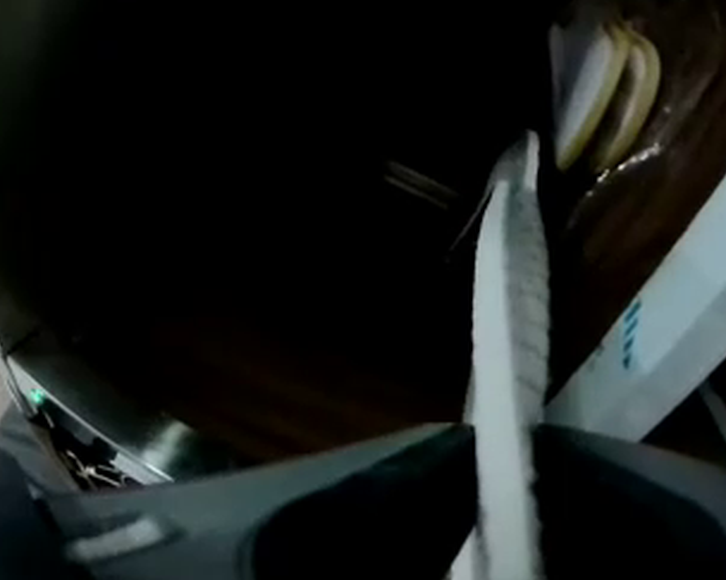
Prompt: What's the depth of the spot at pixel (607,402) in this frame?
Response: 9.4 cm

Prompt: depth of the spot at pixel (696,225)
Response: 7.0 cm

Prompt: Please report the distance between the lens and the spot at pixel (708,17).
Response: 7.7 cm

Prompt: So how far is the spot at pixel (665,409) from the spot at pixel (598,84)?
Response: 14.8 cm

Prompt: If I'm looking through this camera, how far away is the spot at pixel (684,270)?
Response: 7.1 cm

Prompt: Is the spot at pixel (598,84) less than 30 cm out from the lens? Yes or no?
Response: yes

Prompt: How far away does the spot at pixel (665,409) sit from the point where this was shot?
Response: 8.3 cm

